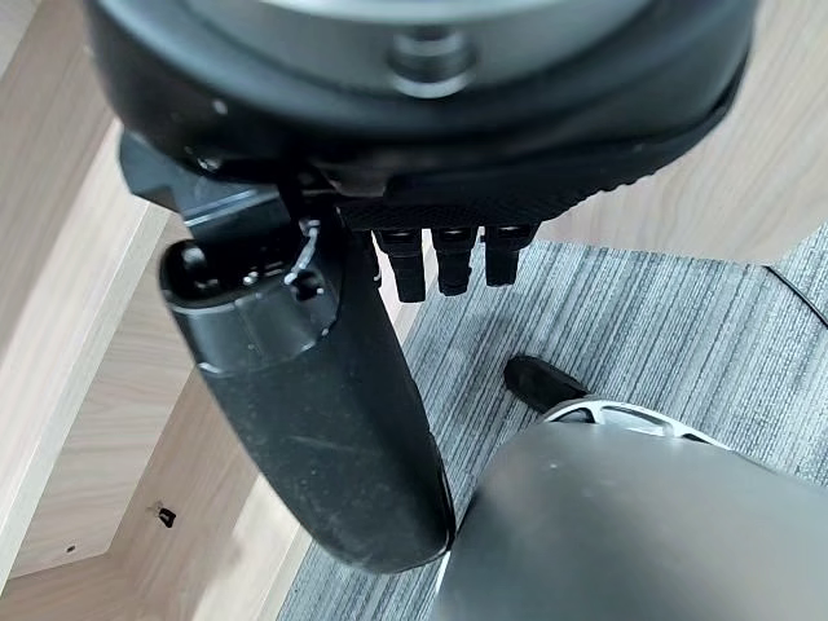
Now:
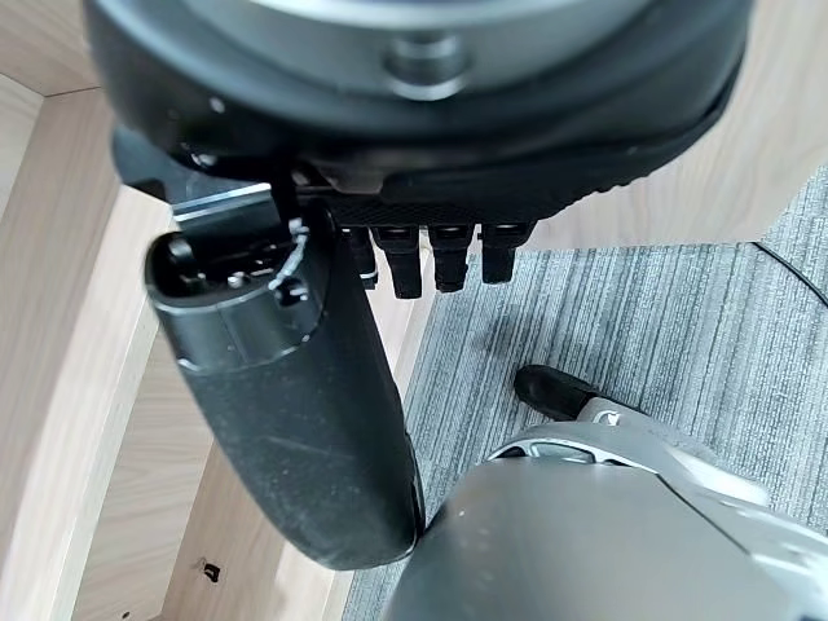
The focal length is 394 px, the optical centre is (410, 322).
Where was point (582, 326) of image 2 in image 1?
[581, 325]
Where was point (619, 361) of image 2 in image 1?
[611, 364]
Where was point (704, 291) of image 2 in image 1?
[706, 308]
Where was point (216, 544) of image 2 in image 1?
[175, 489]
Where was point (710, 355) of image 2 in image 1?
[702, 370]
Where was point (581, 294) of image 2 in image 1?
[585, 292]
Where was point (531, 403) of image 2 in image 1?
[519, 393]
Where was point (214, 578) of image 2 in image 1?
[168, 524]
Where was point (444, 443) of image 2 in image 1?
hidden
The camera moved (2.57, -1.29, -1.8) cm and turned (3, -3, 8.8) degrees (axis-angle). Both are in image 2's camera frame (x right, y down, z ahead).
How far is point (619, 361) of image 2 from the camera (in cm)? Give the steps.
Same point in image 1: (611, 364)
Lens distortion: small
Without the rotation = (611, 364) rotated by (-3, 3, -8.8) degrees = (645, 352)
Disparity in x = 645 − 619 = 26 px
Pixels from centre = 645 − 410 = 235 px
Depth = (focal length × move right − pixels from centre × move ahead) ÷ disparity = (394 × 2.57 − 235 × (-1.8)) ÷ 26 = (1012.58 − (-423)) ÷ 26 = 1435.58 ÷ 26 = 55.2 cm
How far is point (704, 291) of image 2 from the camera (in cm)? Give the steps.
Same point in image 1: (706, 308)
Lens distortion: small
Without the rotation = (706, 308) rotated by (-3, 3, -8.8) degrees = (734, 280)
Disparity in x = 734 − 704 = 30 px
Pixels from centre = 734 − 410 = 324 px
Depth = (focal length × move right − pixels from centre × move ahead) ÷ disparity = (394 × 2.57 − 324 × (-1.8)) ÷ 30 = (1012.58 − (-583.2)) ÷ 30 = 1595.78 ÷ 30 = 53.2 cm
